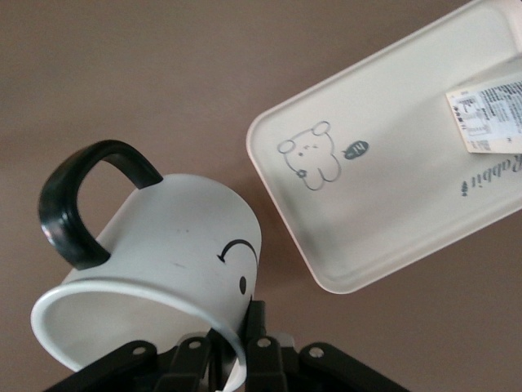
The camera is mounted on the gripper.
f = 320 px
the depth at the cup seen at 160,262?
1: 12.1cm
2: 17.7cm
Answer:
1
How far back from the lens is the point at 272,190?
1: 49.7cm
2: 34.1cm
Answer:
2
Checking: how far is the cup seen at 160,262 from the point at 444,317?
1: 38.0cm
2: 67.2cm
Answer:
1
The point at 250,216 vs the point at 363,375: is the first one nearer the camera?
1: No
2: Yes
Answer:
1
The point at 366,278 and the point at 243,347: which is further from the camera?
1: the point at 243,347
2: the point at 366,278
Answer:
2
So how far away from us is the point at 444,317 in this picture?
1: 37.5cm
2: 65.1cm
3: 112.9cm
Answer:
1
